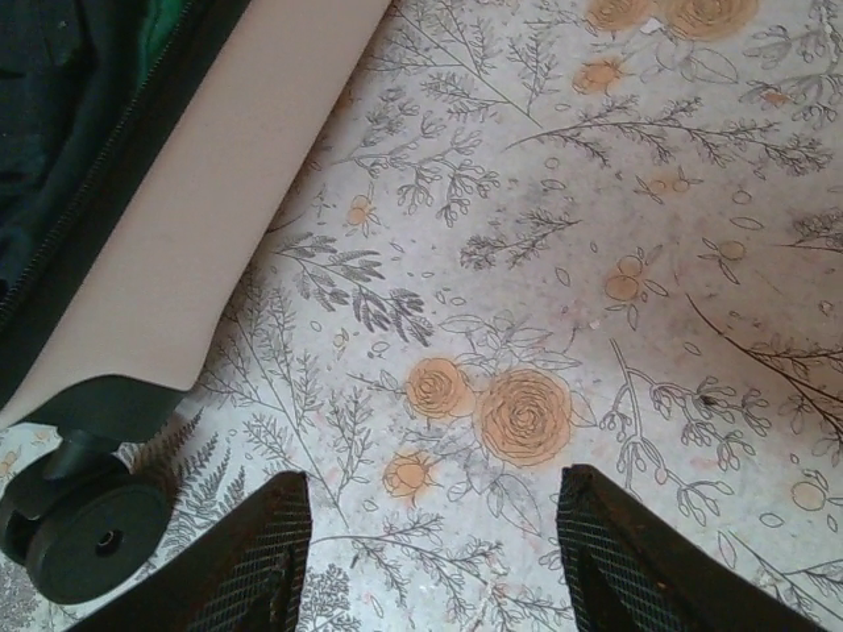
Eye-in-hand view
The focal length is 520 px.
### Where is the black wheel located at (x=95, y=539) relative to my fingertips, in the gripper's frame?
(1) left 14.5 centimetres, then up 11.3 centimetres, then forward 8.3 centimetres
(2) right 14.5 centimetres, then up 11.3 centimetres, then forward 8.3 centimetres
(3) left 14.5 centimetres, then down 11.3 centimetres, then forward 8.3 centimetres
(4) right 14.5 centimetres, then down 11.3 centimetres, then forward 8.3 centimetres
3

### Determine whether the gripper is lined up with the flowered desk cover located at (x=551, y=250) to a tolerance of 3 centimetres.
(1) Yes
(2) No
2

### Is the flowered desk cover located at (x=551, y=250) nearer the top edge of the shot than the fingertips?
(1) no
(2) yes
2

